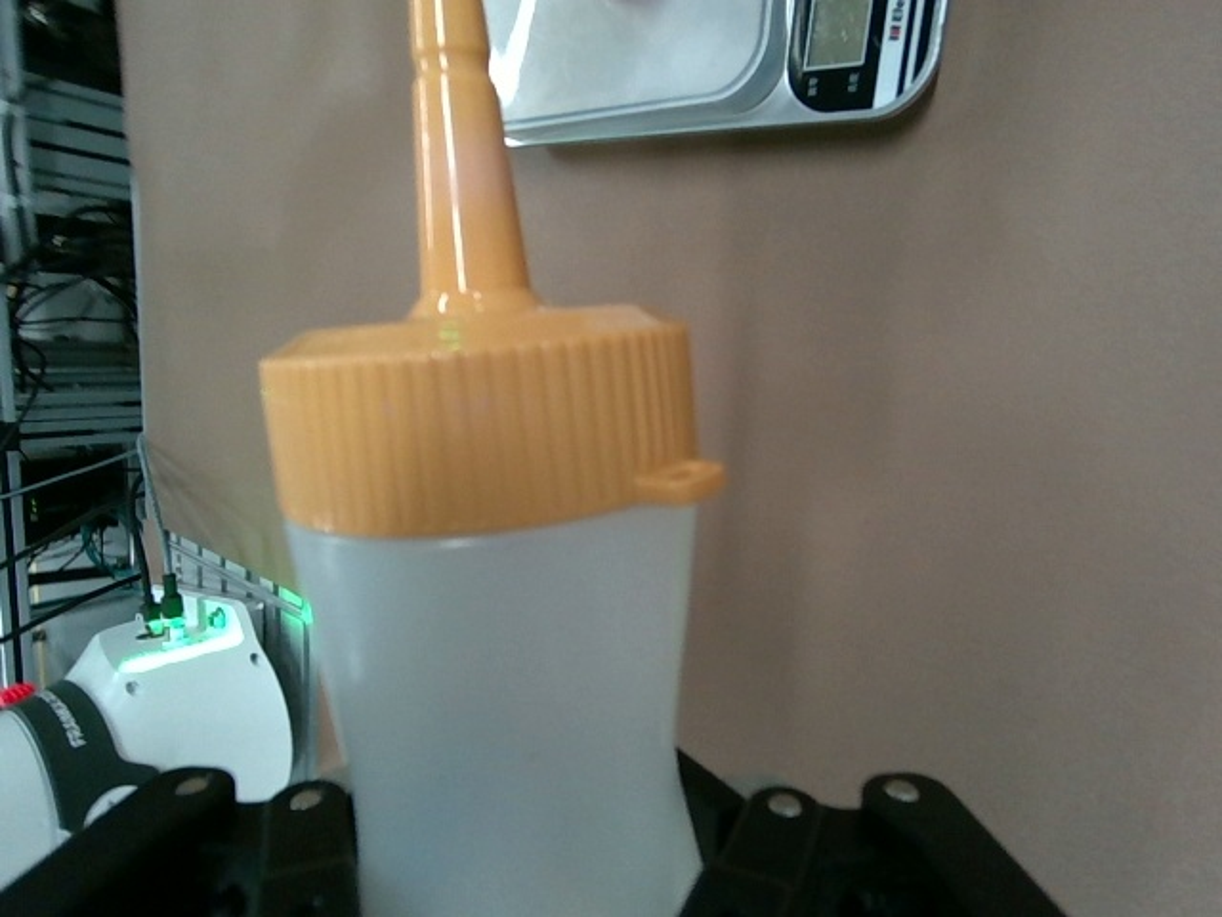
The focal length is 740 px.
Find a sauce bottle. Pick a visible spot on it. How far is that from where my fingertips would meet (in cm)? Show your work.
Where the fingertips would meet: pixel (566, 731), depth ≈ 16.4 cm
Sauce bottle: pixel (495, 648), depth ≈ 8.0 cm
Forward = object depth − fingertip depth = 8.0 − 16.4 = -8.4 cm
Right of the fingertips ≈ -0.2 cm
Down from the fingertips ≈ -4.0 cm
Total distance = √(forward² + right² + down²) = √((-8.4)² + (-0.2)² + (-4.0)²) = 9.3 cm
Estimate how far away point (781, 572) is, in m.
0.309
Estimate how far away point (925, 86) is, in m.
0.242
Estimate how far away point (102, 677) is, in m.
0.494
